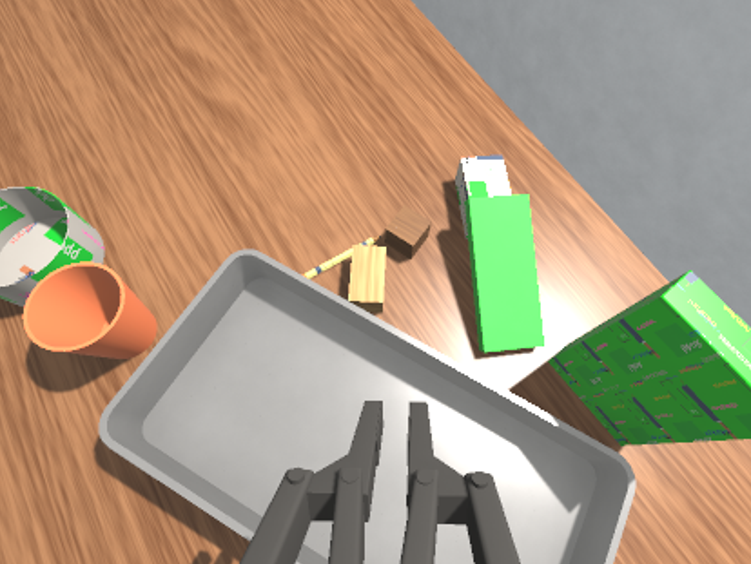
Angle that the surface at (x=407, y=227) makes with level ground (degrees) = 1 deg
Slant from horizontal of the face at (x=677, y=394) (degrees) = 90 deg
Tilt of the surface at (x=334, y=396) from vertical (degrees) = 90 deg
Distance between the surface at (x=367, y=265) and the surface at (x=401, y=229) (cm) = 5.5 cm
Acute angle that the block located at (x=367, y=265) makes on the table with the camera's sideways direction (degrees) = 87 deg
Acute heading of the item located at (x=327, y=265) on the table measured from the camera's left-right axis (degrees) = 31 deg
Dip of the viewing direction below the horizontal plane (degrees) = 69 deg
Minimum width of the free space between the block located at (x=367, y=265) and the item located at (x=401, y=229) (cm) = 1.6 cm
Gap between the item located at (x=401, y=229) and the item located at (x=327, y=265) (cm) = 0.7 cm
